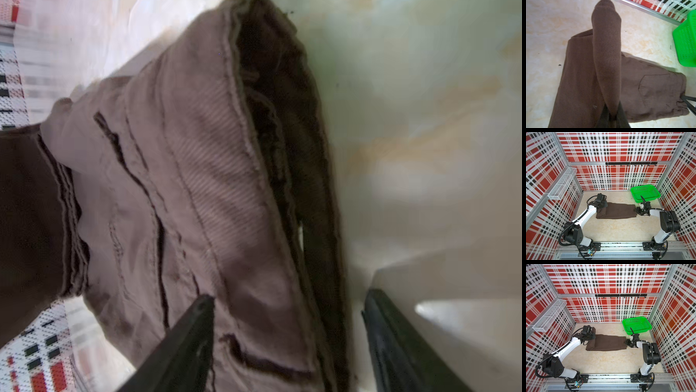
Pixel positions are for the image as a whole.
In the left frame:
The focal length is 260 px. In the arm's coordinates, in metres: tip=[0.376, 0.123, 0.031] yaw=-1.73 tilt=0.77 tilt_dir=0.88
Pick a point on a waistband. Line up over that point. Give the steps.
Waistband: at (219, 163)
Where the gripper would land: (288, 316)
Error right in the picture ≈ -0.016 m
Error up in the picture ≈ 0.053 m
Picture right, in the arm's axes = (cos(yaw), sin(yaw)) = (cos(-1.73), sin(-1.73)) = (-0.159, -0.987)
Picture up, in the arm's axes = (-sin(yaw), cos(yaw)) = (0.987, -0.159)
Move = error right × picture right + error up × picture up = -0.016 × (-0.159, -0.987) + 0.053 × (0.987, -0.159) = (0.055, 0.007) m
New position = tip + move = (0.376, 0.123) + (0.055, 0.007) = (0.431, 0.130) m
Distance to move = √(0.055² + 0.007²) = 0.055 m
Lined up to begin with (within 0.02 m)? 0.055 ≥ 0.02, so no
